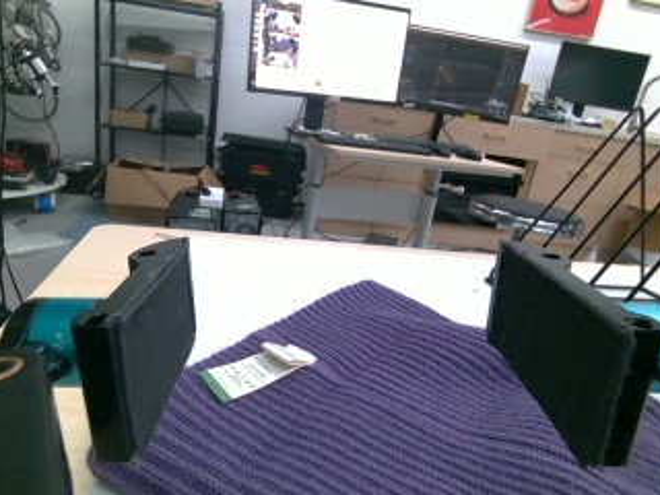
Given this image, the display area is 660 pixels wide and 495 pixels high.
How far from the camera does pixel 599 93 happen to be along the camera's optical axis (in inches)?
123.56

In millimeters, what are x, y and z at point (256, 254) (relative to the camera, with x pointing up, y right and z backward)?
(-7, -70, -422)

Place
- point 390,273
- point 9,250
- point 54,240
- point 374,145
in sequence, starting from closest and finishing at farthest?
point 390,273
point 374,145
point 9,250
point 54,240

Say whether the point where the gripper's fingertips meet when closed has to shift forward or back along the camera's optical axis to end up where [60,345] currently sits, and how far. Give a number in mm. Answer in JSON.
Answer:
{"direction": "back", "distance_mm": 43}

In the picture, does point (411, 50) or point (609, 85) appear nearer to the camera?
point (411, 50)

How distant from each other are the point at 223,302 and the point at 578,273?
0.423m

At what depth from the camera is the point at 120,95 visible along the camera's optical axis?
294.2cm

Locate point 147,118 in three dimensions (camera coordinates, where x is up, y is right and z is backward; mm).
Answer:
(817, -1158, -2756)

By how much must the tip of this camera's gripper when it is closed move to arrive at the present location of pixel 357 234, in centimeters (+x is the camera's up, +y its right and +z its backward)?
(9.3, 16.9, -276.2)

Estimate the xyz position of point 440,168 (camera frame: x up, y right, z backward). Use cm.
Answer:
(28.3, 38.9, -162.5)

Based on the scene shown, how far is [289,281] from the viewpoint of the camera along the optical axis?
0.375 metres

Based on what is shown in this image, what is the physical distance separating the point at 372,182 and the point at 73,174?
1.851 meters

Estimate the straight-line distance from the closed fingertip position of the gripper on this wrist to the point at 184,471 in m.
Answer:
0.109

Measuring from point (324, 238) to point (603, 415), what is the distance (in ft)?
8.732

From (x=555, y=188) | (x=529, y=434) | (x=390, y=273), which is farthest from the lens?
(x=555, y=188)

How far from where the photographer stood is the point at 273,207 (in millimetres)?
2941

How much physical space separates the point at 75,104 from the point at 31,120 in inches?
10.93

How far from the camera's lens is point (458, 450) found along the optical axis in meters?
0.188

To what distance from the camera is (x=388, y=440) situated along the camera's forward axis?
188 mm

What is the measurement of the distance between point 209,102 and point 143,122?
49.0 cm

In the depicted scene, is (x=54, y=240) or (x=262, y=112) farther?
(x=262, y=112)

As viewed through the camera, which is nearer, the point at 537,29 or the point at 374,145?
the point at 374,145

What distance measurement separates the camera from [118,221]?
7.853ft

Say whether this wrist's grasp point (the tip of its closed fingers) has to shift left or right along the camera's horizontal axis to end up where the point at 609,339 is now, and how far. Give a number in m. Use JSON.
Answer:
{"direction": "right", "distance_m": 0.041}

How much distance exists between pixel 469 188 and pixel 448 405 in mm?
2783

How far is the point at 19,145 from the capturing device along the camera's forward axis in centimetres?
253.8

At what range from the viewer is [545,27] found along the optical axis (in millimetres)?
3149
